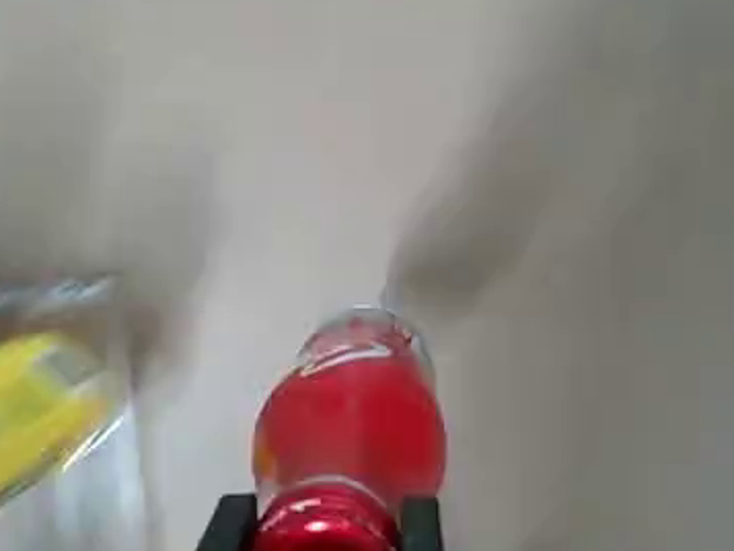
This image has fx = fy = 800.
point x=171, y=334 z distance from camera ... 40.9 centimeters.
estimated depth of point x=494, y=223 ... 38.9 centimeters.
range to point x=321, y=19 ... 38.5 centimeters.
point x=369, y=428 distance from lens ... 17.7 centimeters.
sensor-to-point x=11, y=531 distance ... 42.7 centimeters.
